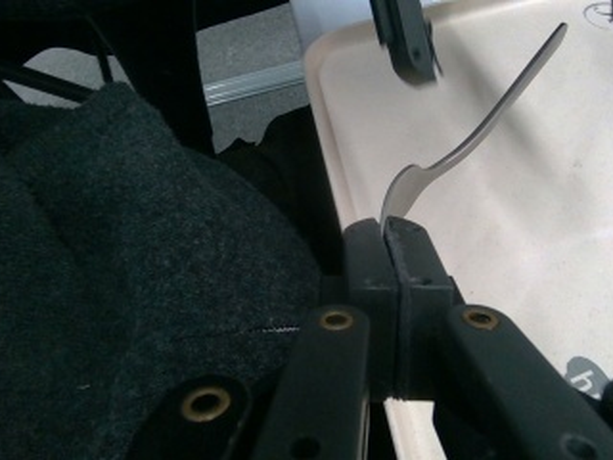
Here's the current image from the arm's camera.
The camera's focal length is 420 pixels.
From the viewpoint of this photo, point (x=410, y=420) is 0.171m away.
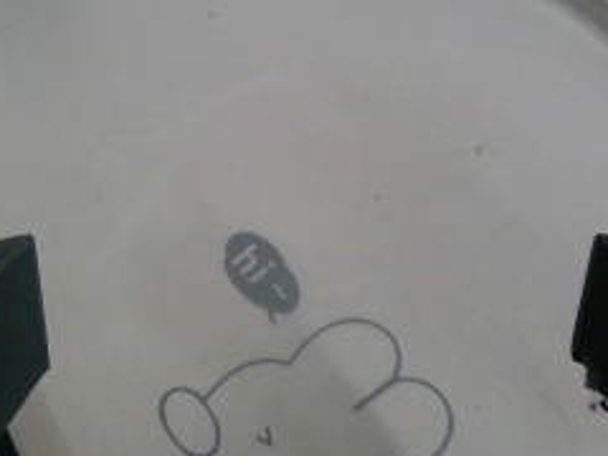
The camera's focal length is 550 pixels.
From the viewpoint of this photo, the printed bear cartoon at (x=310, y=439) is 0.157m away.
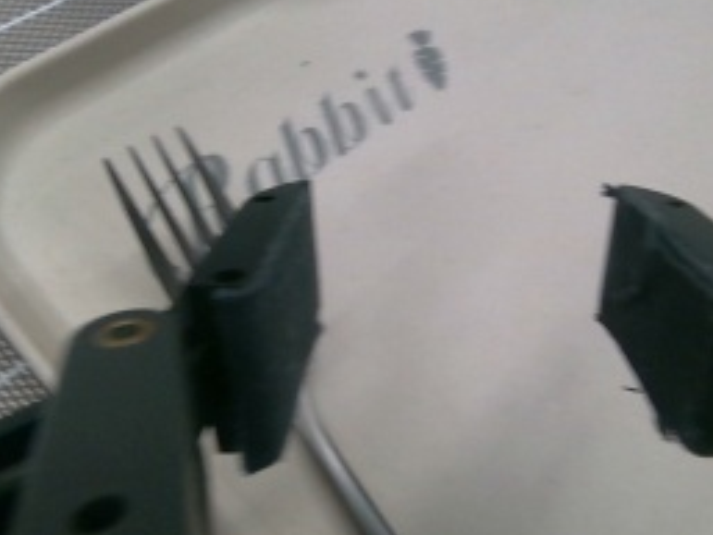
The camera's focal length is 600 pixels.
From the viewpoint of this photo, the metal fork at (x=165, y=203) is 0.151m away.
